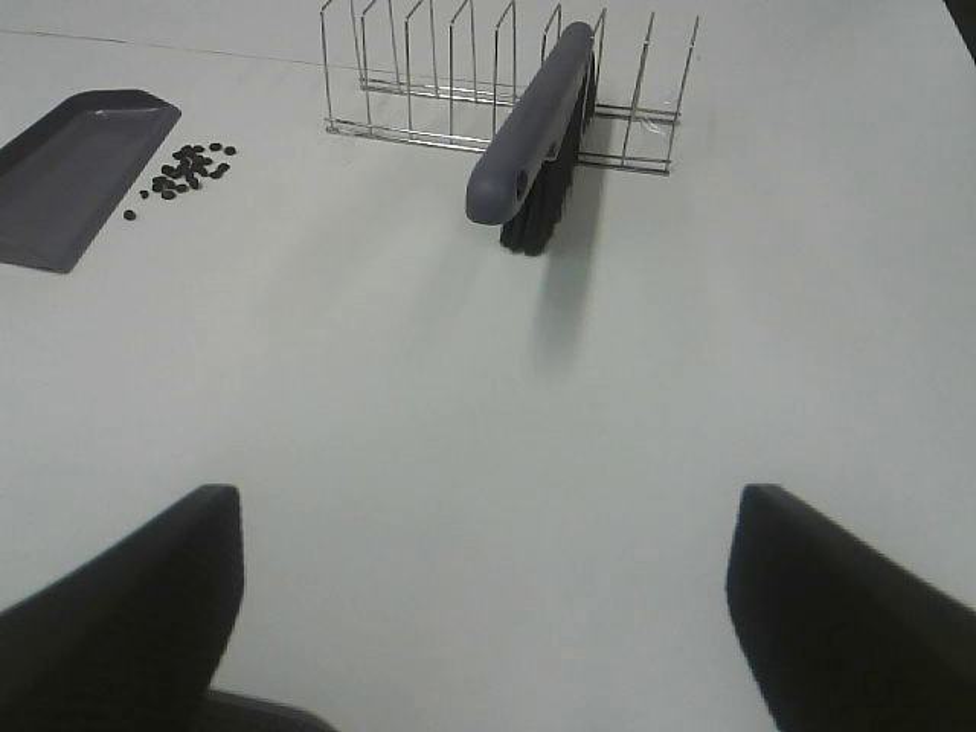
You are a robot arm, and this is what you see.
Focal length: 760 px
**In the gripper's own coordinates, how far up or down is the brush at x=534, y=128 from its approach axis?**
up: 1.1 in

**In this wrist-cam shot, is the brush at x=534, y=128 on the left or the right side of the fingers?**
right

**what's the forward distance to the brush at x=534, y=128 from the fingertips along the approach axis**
13.8 in

